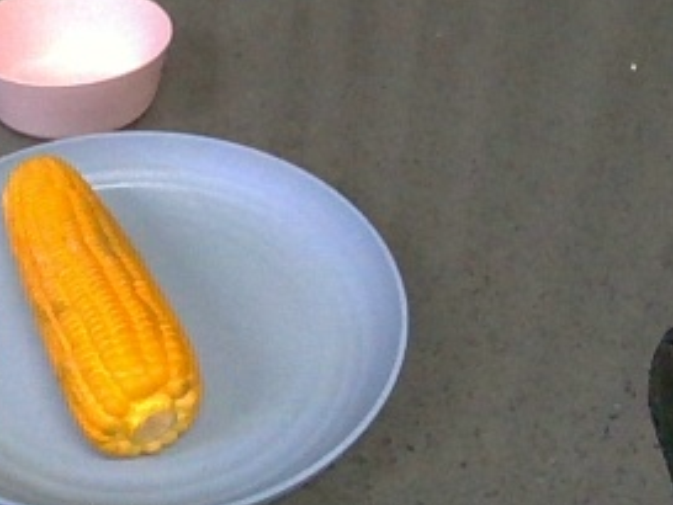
What distance is the point at column 356, row 144 from the camera at?
=> 553 millimeters
Report the depth value at the point at column 555, row 390.
=> 426 millimeters
Please report the distance between the lens and the point at column 348, row 222.
=> 449 millimeters
From this vantage point, how far off is the point at column 358, row 129?
=> 565 millimeters
Estimate the distance from the camera to the point at column 107, row 454.
=> 359 millimeters
The point at column 191, row 168 is how far from the camera?
=> 485 millimeters
